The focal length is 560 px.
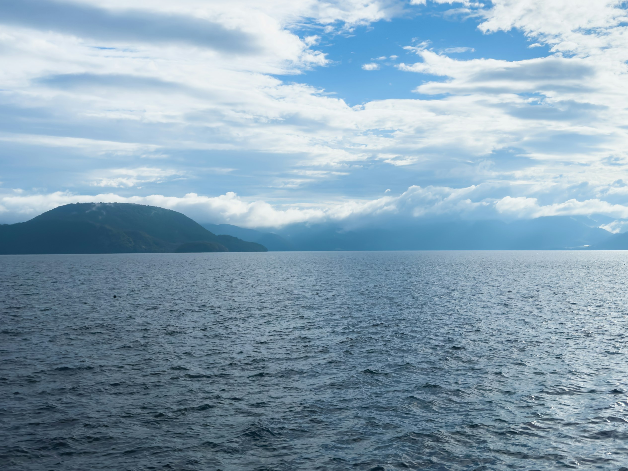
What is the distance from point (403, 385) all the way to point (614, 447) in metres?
13.4

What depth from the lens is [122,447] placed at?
24776 mm

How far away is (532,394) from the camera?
102ft

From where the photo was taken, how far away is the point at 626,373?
3538 cm

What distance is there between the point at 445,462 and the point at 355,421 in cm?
621

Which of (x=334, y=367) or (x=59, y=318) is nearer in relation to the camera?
(x=334, y=367)

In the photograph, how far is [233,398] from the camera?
3186 centimetres

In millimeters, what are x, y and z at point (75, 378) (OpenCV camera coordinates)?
(-15252, 9131, 37446)

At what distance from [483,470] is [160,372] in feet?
80.1

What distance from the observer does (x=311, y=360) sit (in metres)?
42.2

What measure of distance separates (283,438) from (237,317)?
149ft

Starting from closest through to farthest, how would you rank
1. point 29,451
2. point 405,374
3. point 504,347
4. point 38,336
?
point 29,451 < point 405,374 < point 504,347 < point 38,336

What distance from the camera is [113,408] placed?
3055cm

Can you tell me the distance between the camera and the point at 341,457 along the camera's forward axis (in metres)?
22.7

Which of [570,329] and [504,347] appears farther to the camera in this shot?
[570,329]

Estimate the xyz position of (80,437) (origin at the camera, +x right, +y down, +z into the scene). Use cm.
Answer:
(-1033, 896, 2609)

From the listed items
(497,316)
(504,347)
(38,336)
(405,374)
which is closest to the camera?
(405,374)

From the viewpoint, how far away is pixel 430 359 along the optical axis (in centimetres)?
4140

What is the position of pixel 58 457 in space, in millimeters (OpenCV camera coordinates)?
(-10259, 8930, 23778)

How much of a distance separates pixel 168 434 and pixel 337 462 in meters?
8.34

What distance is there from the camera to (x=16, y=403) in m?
31.7

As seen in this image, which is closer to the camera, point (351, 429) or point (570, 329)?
point (351, 429)

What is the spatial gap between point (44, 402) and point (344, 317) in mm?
41465
